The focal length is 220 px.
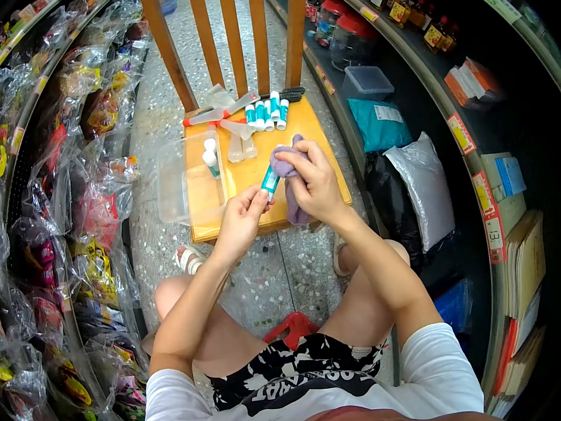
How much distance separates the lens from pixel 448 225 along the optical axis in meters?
0.588

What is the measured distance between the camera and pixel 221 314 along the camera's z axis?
0.394 m

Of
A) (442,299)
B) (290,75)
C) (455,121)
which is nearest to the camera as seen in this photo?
(455,121)

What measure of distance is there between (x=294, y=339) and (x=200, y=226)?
0.476m

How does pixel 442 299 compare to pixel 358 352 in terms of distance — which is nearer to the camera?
pixel 358 352

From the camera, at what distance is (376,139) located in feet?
2.513

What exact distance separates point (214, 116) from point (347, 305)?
1.790ft

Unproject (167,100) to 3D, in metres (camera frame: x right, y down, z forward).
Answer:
(-0.642, -0.639, 1.013)

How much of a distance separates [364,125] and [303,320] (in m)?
0.792

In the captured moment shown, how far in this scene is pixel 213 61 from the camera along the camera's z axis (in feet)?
1.306

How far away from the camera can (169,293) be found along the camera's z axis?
341 millimetres

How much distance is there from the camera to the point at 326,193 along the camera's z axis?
301mm

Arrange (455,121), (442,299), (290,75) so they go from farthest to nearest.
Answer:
1. (442,299)
2. (290,75)
3. (455,121)

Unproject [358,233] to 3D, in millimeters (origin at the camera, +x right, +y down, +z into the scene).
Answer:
(120, 34, 319)

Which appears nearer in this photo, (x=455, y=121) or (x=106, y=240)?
(x=455, y=121)

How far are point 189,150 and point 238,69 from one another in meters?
0.238

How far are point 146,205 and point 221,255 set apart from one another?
771 mm

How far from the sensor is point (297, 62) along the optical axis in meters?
0.479

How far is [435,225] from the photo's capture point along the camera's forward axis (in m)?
0.569

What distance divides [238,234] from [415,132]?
2.880 ft

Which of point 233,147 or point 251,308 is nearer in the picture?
point 233,147

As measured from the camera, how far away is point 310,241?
867 millimetres

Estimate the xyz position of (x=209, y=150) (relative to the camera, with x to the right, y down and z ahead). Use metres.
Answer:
(-0.142, -0.123, 0.413)
